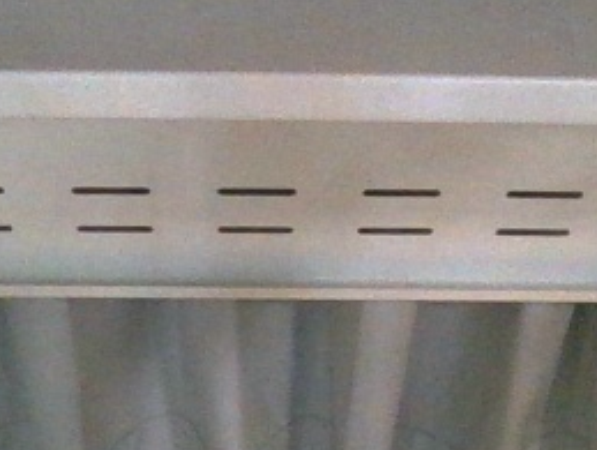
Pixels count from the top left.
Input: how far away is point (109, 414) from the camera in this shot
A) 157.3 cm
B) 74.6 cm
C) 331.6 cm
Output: B) 74.6 cm
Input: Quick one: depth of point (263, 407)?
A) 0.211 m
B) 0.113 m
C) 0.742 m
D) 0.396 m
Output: C) 0.742 m
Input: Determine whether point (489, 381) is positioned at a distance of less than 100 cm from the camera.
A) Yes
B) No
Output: A) Yes
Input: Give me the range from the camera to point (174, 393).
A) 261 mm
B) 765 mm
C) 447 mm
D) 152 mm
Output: B) 765 mm
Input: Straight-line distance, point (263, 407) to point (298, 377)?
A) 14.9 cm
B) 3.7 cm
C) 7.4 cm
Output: B) 3.7 cm
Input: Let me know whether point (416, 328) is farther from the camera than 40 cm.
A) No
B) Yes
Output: B) Yes
